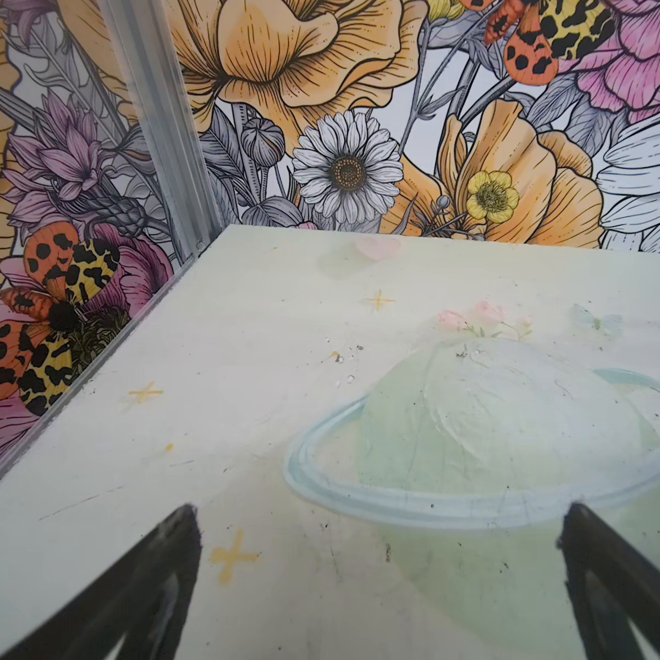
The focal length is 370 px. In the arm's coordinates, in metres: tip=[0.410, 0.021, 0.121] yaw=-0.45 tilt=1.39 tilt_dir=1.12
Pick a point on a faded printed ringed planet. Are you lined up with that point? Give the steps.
Faded printed ringed planet: pixel (490, 434)
Spot straight below the gripper: (377, 658)
Error right in the image ≈ 0.073 m
Error up in the image ≈ 0.104 m
Image right, in the arm's axes = (cos(yaw), sin(yaw)) = (cos(-0.45), sin(-0.45)) = (0.900, -0.435)
Image up, in the arm's axes = (-sin(yaw), cos(yaw)) = (0.435, 0.900)
Move = error right × image right + error up × image up = 0.073 × (0.900, -0.435) + 0.104 × (0.435, 0.900) = (0.111, 0.062) m
Goal = tip + move = (0.410, 0.021) + (0.111, 0.062) = (0.521, 0.083) m
Length of the move = √(0.111² + 0.062²) = 0.127 m
Lined up (within 0.02 m)? 0.127 ≥ 0.02, so no
